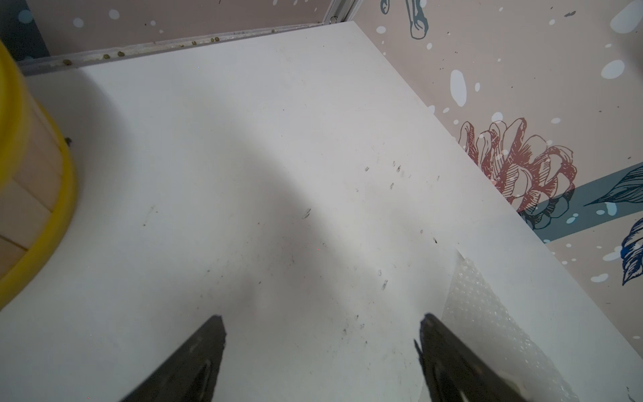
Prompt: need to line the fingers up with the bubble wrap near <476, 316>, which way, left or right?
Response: right

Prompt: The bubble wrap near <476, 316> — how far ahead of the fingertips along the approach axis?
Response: 4.5 inches

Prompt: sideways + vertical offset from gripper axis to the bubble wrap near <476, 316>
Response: right by 7.2 inches / down by 5.8 inches

